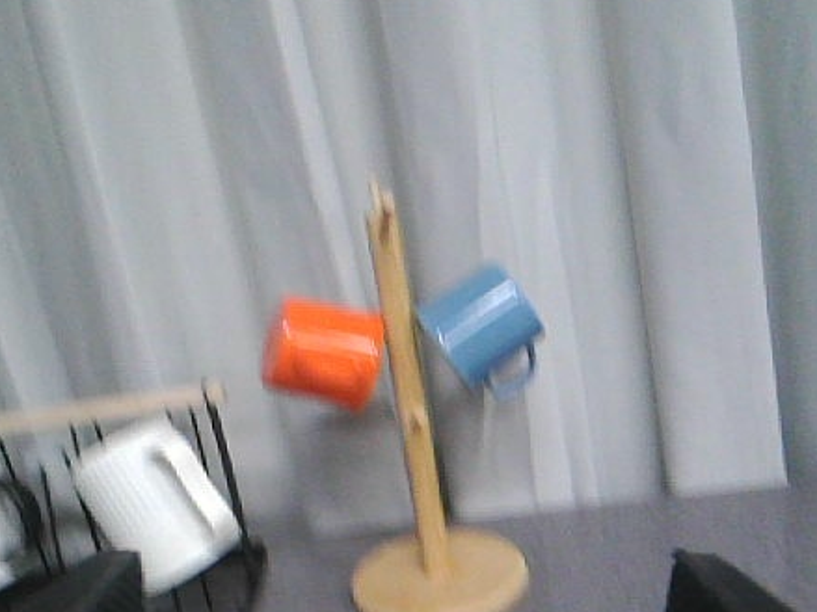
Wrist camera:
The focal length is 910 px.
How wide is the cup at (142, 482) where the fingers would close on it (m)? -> I'd say 0.082 m.
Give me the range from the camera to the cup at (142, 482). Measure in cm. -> Roughly 63.7 cm.
